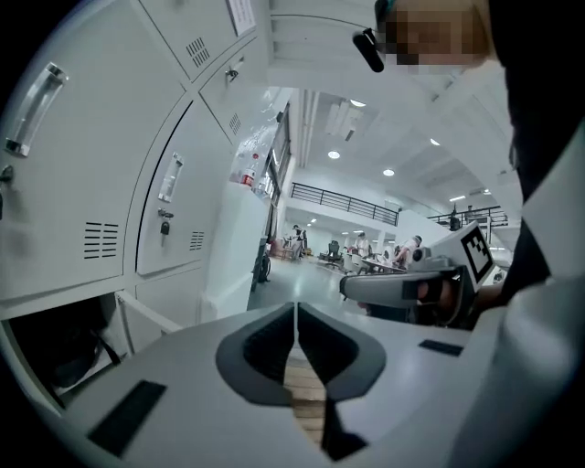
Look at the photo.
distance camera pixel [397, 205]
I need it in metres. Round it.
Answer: 4.95 m
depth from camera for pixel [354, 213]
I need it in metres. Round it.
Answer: 5.03 m
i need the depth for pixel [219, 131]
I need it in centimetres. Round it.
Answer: 35 cm
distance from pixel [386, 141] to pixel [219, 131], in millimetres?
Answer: 4982 mm
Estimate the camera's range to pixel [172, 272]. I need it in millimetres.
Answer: 308 mm
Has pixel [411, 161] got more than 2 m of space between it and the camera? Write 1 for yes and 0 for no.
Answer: 1
